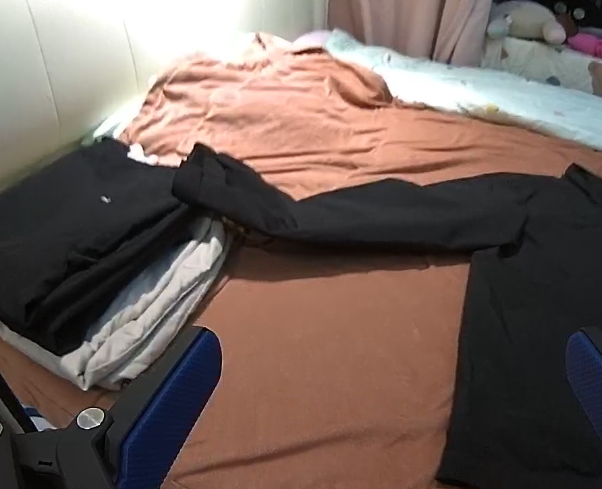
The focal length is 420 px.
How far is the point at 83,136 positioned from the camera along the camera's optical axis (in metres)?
0.745

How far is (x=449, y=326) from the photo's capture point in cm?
40.8

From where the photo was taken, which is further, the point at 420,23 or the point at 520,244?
the point at 420,23

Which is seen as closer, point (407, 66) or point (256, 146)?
point (256, 146)

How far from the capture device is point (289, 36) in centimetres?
140.2

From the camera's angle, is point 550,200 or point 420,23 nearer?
point 550,200

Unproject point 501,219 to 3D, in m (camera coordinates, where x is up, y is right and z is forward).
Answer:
(0.032, 0.285, 0.543)

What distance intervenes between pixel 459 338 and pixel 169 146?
0.585m

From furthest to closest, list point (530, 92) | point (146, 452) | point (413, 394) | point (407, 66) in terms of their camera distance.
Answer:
1. point (407, 66)
2. point (530, 92)
3. point (413, 394)
4. point (146, 452)

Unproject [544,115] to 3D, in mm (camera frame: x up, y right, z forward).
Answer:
(359, 676, 980)

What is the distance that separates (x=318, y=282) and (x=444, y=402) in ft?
0.650

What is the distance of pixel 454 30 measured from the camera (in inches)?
56.06

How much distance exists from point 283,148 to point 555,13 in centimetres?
177.3

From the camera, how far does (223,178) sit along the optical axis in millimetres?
486

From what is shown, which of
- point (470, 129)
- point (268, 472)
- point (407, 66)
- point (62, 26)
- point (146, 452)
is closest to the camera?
point (146, 452)

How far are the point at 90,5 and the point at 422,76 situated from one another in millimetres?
1033

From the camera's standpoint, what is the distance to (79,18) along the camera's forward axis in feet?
2.070

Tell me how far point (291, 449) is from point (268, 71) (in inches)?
30.90

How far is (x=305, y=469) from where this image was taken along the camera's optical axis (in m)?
0.281

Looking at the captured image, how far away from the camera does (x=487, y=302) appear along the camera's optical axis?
42.3cm

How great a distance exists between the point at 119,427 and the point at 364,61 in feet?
4.780

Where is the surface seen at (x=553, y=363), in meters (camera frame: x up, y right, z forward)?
(-0.124, 0.239, 0.339)

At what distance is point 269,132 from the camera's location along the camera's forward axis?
75.3 cm
